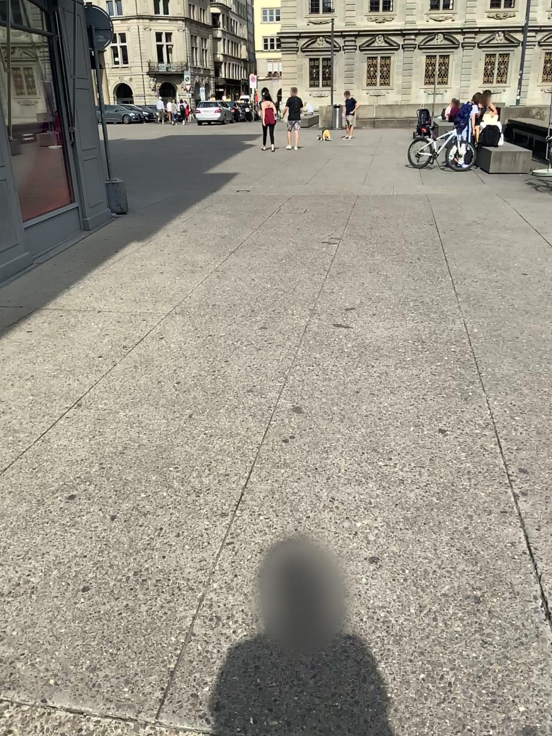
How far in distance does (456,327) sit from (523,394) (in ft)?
3.68

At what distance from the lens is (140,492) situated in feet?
8.85

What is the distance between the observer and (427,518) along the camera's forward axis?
98.0 inches

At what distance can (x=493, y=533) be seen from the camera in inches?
93.9

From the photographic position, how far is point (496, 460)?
9.37 ft

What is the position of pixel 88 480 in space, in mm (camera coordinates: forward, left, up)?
(2797, 848, -510)

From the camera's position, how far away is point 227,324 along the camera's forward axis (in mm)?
4637

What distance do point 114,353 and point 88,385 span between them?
491mm

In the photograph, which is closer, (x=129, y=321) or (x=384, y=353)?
(x=384, y=353)

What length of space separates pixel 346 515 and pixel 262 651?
757 millimetres

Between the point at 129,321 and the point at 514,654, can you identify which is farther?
the point at 129,321

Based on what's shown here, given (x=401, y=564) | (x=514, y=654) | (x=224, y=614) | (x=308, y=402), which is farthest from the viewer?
(x=308, y=402)

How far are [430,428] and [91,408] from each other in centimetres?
186

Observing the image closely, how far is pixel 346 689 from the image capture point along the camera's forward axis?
1.78 m

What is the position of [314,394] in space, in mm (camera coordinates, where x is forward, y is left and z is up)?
(3562, -221, -149)

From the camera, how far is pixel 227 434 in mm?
3163

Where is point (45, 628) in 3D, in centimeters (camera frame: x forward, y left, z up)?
(201, 75, -84)

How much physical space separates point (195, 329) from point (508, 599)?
3.03 m

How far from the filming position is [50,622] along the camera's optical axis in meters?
2.04

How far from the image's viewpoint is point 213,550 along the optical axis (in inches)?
92.3

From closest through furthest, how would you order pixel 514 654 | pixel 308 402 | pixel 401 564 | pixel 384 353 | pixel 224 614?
pixel 514 654 → pixel 224 614 → pixel 401 564 → pixel 308 402 → pixel 384 353

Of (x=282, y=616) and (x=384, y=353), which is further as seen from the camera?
(x=384, y=353)

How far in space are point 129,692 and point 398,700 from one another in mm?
770
